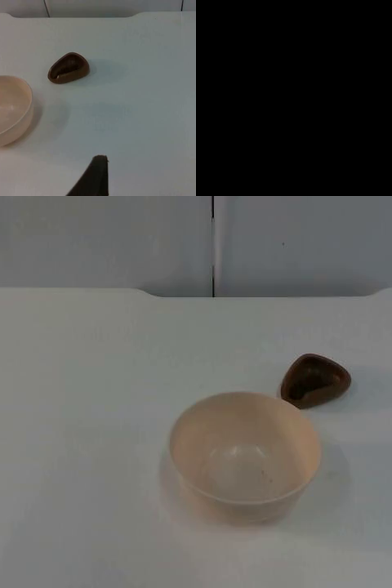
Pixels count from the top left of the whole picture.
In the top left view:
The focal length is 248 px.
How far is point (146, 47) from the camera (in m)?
0.626
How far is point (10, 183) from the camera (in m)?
0.411
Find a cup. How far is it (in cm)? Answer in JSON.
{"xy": [68, 67], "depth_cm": 55.6}
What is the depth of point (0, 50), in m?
0.648
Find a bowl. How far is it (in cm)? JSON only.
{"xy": [6, 109], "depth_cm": 51.5}
